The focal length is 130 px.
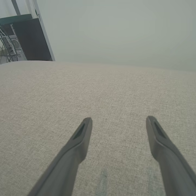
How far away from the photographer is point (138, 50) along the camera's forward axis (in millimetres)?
650

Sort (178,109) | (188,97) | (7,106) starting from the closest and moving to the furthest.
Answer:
1. (178,109)
2. (188,97)
3. (7,106)

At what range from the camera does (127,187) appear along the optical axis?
0.116 metres

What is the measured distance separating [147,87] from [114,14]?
1.672ft

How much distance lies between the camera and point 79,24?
731 mm

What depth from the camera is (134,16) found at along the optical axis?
584 millimetres

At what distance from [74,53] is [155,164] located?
81.7 cm

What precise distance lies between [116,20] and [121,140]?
24.52 inches

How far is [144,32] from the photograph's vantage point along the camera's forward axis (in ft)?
1.961

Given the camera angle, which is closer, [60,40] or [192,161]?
[192,161]

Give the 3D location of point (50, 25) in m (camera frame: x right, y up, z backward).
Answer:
(-0.261, 0.400, -0.823)

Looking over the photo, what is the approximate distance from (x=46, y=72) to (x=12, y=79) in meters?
0.083

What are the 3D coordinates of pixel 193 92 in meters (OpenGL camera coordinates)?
(0.172, 0.011, -0.222)

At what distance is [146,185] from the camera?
0.114m

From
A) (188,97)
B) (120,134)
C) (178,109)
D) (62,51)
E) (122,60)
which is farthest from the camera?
(62,51)

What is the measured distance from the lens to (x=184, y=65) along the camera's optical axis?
57.7 centimetres

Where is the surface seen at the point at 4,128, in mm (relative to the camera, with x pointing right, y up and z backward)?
(-140, -46, -218)

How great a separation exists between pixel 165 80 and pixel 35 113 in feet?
0.827

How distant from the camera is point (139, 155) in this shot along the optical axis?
0.138 m

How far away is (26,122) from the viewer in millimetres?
218

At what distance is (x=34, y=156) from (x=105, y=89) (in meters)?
0.160

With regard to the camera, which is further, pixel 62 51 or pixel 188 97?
pixel 62 51
